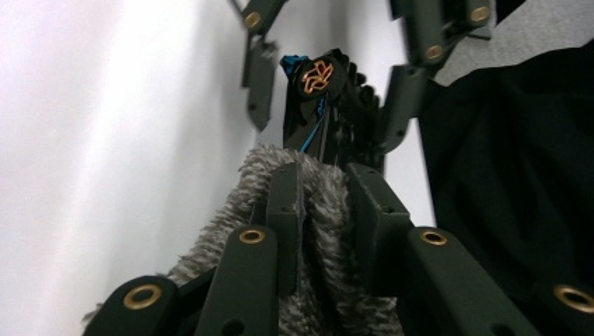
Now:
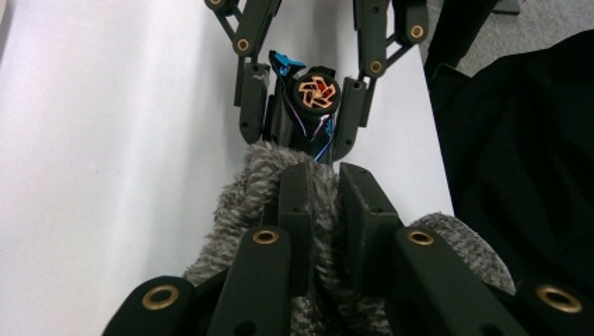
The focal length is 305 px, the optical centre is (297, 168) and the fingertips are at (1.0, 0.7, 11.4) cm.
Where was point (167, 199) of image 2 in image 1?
[144, 181]
